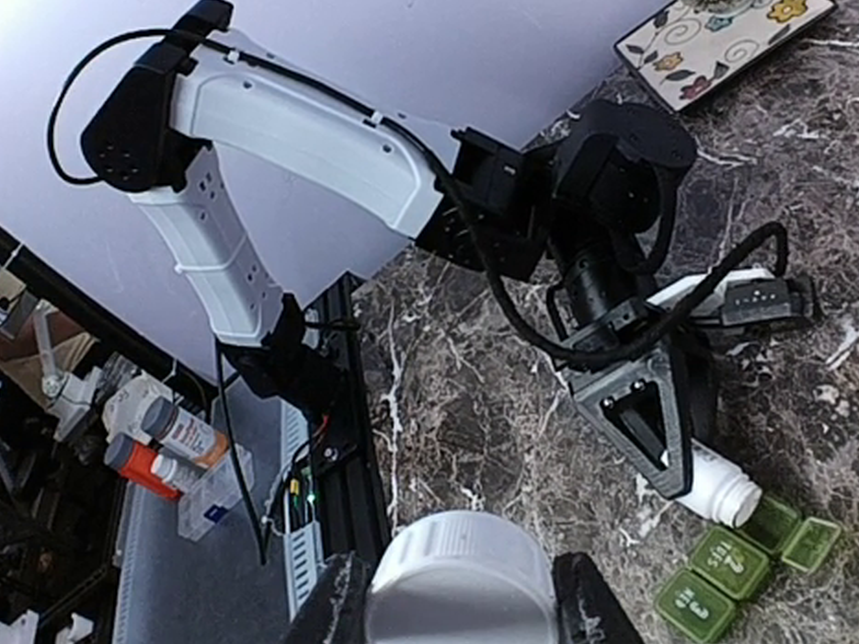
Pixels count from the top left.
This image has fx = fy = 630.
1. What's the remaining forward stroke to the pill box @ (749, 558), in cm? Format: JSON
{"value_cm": 12.4}
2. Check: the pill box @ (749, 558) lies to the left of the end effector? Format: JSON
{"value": false}
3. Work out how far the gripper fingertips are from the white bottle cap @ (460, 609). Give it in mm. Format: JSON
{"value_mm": 17}
